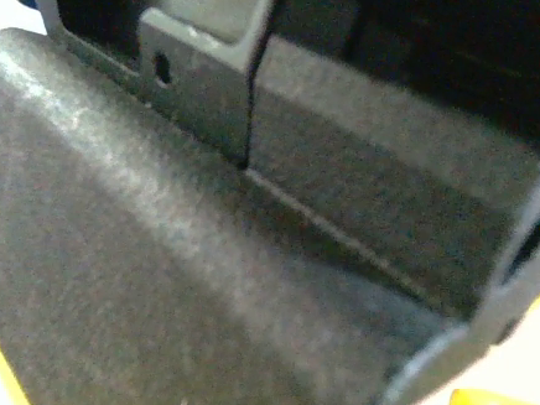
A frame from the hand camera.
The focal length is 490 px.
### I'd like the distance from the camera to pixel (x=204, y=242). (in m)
0.032

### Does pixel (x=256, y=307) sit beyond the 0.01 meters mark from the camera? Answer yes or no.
yes

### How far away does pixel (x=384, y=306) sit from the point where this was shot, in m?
0.028

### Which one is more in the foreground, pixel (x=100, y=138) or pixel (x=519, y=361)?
pixel (x=100, y=138)

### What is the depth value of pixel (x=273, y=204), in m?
0.035

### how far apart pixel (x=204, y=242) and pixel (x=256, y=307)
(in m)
0.006

